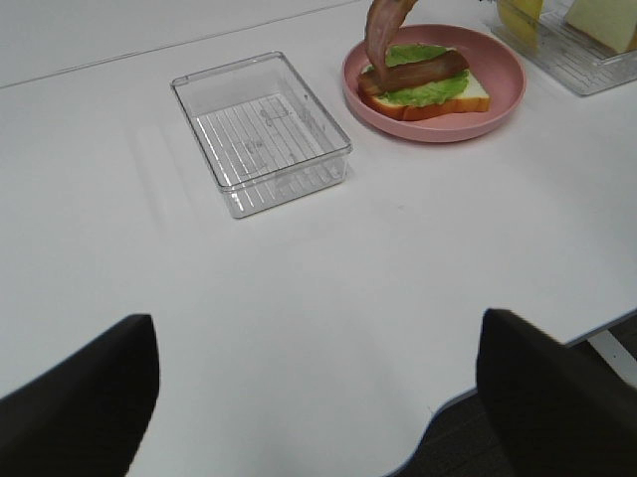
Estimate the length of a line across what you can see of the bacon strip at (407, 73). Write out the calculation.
Physical size: about 12.7 cm
Edges: (360, 86), (466, 59)
Apparent size = sqrt((466 - 360)^2 + (86 - 59)^2) = 109 px
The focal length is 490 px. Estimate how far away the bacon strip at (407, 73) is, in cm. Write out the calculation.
Depth = focal length * physical size / apparent size = 490 * 12.7 / 109 = 57.1 cm
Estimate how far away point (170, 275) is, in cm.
43.3
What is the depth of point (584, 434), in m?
0.08
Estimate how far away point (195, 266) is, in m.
0.44
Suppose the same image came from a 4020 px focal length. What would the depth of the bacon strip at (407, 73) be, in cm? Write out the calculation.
Depth = focal length * physical size / apparent size = 4020 * 12.7 / 109 = 468.4 cm
